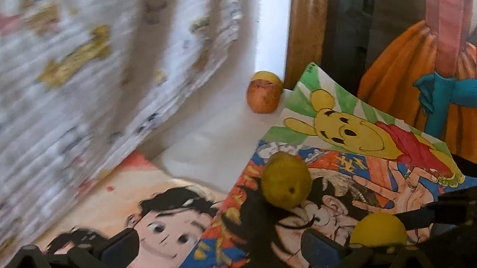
In standard image pixel coordinates, would the check x(the wooden post seen at (x=304, y=7)) > x(the orange dress seen at (x=424, y=51)) pass? no
If the orange dress seen at (x=424, y=51) were pushed sideways toward the image's middle, would it go left or right? left
